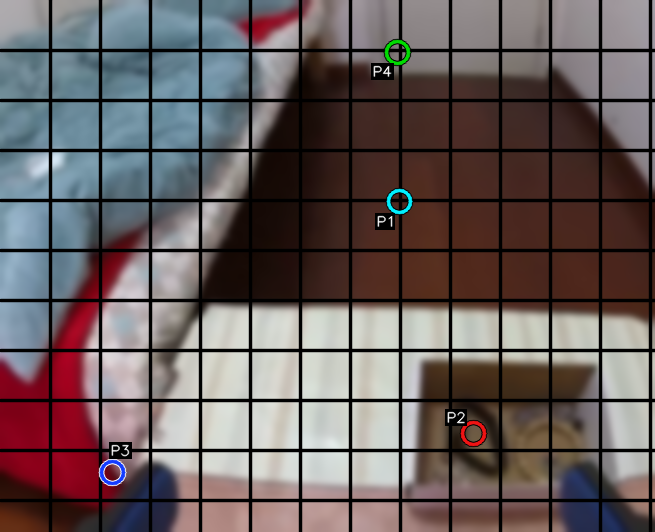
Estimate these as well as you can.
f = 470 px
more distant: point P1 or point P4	Point P4
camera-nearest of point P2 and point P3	Point P2
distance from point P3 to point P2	475 millimeters
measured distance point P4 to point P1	1204 millimeters
